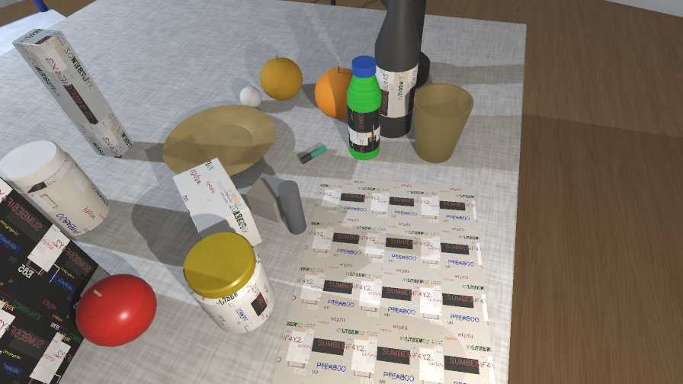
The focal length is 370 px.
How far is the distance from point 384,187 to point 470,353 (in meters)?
0.23

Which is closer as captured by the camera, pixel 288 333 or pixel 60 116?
pixel 288 333

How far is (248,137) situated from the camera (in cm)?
58.7

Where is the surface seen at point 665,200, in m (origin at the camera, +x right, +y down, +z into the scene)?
(1.078, 0.029, 1.228)

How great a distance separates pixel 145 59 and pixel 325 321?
0.69 meters

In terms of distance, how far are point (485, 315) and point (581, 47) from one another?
6.598 ft

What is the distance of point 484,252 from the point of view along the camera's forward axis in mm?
436

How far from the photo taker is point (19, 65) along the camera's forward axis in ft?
2.57

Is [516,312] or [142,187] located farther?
[516,312]

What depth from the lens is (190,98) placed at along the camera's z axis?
0.67 m

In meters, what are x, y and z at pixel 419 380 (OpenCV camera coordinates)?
(0.074, 0.180, 0.351)

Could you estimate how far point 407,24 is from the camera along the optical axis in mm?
452

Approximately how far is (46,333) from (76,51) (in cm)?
70.8

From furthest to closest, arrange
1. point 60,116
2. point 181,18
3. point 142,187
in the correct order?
point 181,18
point 60,116
point 142,187

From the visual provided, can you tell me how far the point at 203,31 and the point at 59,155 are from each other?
529 mm

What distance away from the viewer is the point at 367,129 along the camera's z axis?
19.76 inches

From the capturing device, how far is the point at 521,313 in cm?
101.0

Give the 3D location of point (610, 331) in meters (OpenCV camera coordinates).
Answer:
(0.705, 0.367, 0.967)

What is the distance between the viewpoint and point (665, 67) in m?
1.72

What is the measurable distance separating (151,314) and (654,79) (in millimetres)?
2149

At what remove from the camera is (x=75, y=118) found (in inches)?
20.71

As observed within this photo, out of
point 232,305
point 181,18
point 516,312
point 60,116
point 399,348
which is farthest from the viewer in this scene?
point 516,312

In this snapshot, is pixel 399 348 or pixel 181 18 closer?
pixel 399 348
